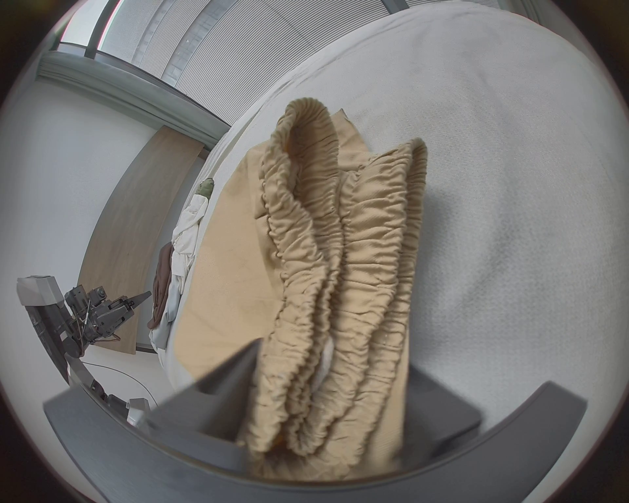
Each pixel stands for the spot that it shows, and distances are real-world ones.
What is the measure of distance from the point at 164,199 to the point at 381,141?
1244 millimetres

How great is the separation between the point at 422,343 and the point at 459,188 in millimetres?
77

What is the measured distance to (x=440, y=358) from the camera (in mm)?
54

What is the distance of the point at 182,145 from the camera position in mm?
943

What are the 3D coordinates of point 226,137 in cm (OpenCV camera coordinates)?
(-50.9, -67.3, 81.5)

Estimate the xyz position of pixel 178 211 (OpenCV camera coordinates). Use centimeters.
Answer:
(-86.4, -25.9, 89.8)

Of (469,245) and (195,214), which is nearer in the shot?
(469,245)

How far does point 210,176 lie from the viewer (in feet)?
1.815

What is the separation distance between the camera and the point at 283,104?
319 mm

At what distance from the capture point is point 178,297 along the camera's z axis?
1.229ft

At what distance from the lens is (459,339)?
0.171 feet

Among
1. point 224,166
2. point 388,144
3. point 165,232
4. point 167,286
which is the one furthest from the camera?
point 165,232

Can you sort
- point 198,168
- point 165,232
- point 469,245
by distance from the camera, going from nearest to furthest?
point 469,245 → point 165,232 → point 198,168

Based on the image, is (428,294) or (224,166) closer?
(428,294)

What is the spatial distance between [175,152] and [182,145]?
89mm

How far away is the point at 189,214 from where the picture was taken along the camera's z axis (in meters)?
0.411

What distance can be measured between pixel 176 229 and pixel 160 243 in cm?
59.6

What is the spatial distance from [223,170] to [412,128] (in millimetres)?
516

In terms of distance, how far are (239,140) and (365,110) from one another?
0.493 m

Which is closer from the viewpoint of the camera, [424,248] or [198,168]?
[424,248]

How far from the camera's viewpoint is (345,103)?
6.14 inches

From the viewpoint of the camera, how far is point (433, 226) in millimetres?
72

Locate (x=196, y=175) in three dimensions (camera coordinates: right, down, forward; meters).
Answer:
(-0.861, -0.564, 1.028)
